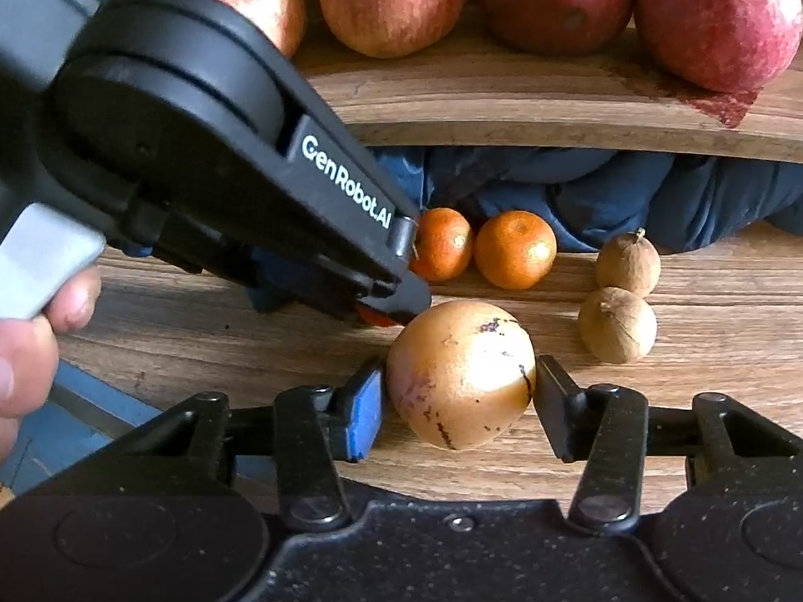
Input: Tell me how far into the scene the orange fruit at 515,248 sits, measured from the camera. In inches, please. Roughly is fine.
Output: Roughly 7 in from the viewpoint.
